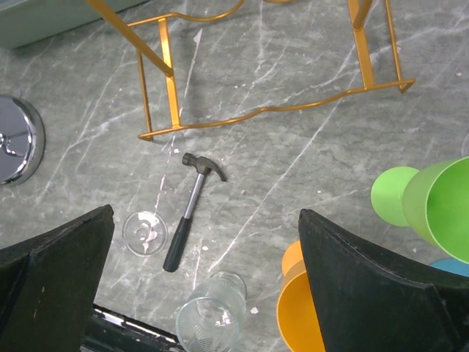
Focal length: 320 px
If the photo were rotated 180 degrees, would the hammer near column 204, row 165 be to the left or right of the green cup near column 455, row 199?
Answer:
Right.
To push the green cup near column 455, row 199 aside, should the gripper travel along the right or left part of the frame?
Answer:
Right.
